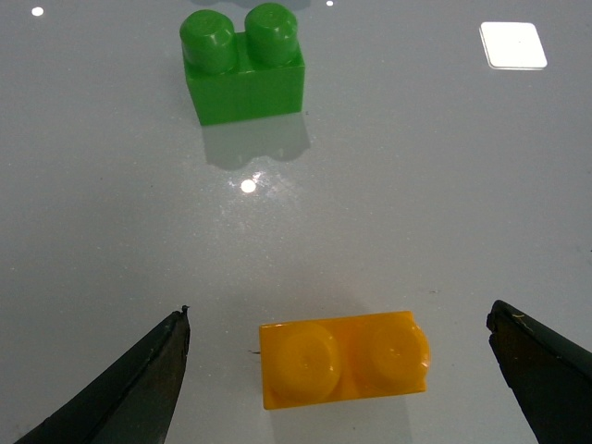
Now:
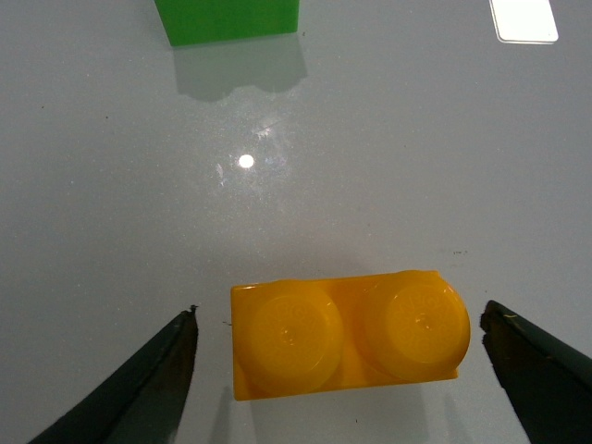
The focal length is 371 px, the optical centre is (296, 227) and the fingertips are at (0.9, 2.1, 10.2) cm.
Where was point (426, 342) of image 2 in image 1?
[398, 365]
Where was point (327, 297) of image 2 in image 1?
[329, 333]
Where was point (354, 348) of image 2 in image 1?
[350, 369]
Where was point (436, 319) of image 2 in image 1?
[404, 349]
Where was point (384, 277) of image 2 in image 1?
[370, 317]
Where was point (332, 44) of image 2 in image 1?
[330, 120]
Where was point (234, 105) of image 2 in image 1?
[251, 173]
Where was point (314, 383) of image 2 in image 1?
[321, 395]
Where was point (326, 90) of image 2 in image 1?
[325, 158]
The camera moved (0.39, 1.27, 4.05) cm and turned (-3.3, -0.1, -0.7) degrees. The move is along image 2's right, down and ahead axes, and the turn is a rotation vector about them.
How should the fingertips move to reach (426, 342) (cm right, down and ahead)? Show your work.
In image 1: (398, 365)
Lens distortion: small
With the camera's turn undone = (398, 365) rotated by (3.3, 0.1, 0.7) degrees = (395, 342)
Shift in x = 395 − 426 = -31 px
Pixels from centre = 395 − 296 = 99 px
Depth = (focal length × move right − pixels from centre × move ahead) ÷ shift = (371 × 0.39 − 99 × 4.05) ÷ (-31) = (144.69 − 400.95) ÷ (-31) = -256.26 ÷ (-31) = 8.3 cm
Right of the camera = (x − centre x) × depth ÷ focal length = (426 − 296) × 8.3 ÷ 371 = 2.9 cm
Down from the camera = (y − centre y) × depth ÷ focal length = (342 − 227) × 8.3 ÷ 371 = 2.6 cm
Offset = (right, down, depth) − fingertips = (2.9, 2.6, 8.3) − (0.9, 2.1, 10.2) = (2.0, 0.5, -1.9) cm
If I closed now, would that point be between the fingertips? maybe
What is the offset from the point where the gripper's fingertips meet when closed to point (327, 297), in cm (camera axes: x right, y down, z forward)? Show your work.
In image 1: (329, 333)
Lens distortion: small
With the camera's turn undone = (329, 333) rotated by (3.3, 0.1, 0.7) degrees = (328, 311)
Shift in y = 311 − 297 = 14 px
Pixels from centre = 311 − 227 = 84 px
Depth = (focal length × move down − pixels from centre × move ahead) ÷ shift = (371 × 1.27 − 84 × 4.05) ÷ 14 = (471.17 − 340.2) ÷ 14 = 130.97 ÷ 14 = 9.4 cm
Right of the camera = (x − centre x) × depth ÷ focal length = (327 − 296) × 9.4 ÷ 371 = 0.8 cm
Down from the camera = (y − centre y) × depth ÷ focal length = (297 − 227) × 9.4 ÷ 371 = 1.8 cm
Offset = (right, down, depth) − fingertips = (0.8, 1.8, 9.4) − (0.9, 2.1, 10.2) = (-0.1, -0.3, -0.8) cm
If I closed now, would that point be between the fingertips? yes
